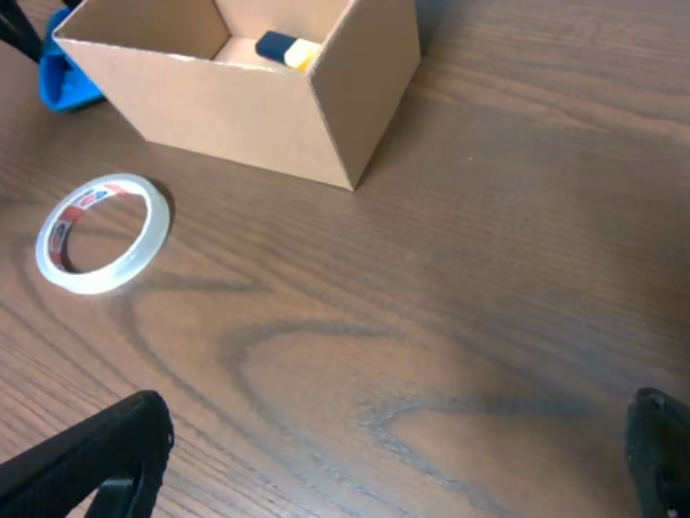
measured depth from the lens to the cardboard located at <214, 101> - 28 cm.
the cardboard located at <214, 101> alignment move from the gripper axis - Left 11 cm; up 4 cm.
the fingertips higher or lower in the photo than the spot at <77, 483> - Higher.
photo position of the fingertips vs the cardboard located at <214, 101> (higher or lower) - Lower.
